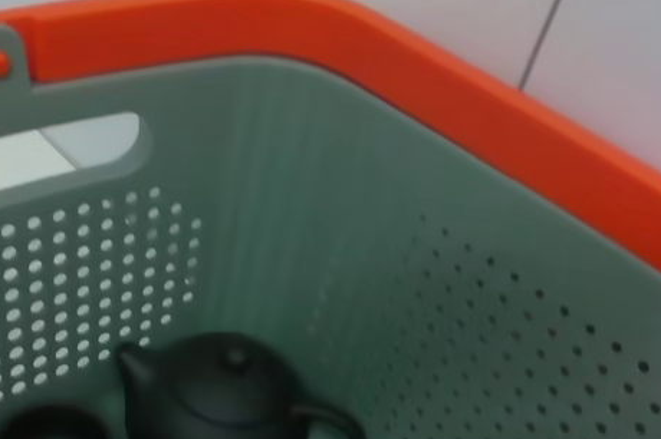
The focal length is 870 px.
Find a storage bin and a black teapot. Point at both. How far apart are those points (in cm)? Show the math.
Storage bin: pixel (469, 271), depth ≈ 31.8 cm
Black teapot: pixel (219, 415), depth ≈ 35.9 cm
Offset across the image ≈ 10.9 cm
Depth offset = 35.9 - 31.8 = 4.1 cm
Distance = √(offset across the image² + depth offset²) = √(10.9² + 4.1²) = 11.6 cm
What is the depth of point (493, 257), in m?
0.31
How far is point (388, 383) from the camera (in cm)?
37.2
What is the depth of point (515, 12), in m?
0.30
